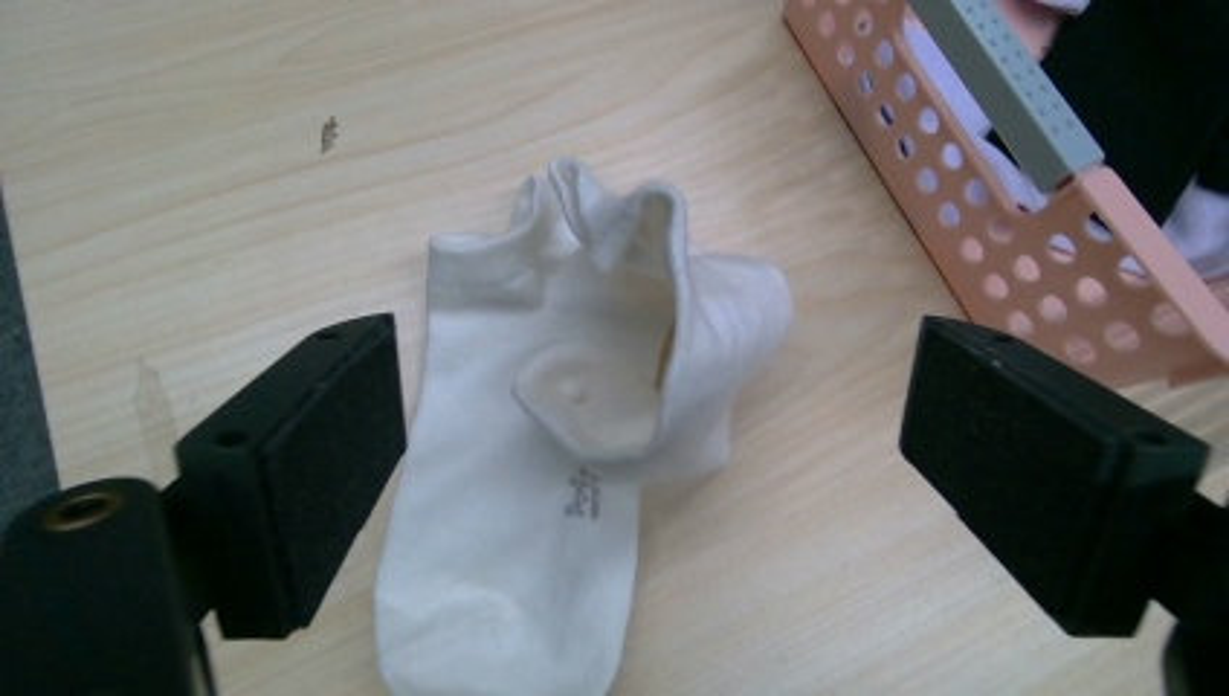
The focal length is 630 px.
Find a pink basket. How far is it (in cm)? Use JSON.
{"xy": [1100, 294], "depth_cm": 18.5}
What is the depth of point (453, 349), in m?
0.218
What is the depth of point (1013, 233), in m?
0.205
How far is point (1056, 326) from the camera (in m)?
0.199
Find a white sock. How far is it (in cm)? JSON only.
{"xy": [560, 297], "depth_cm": 22.7}
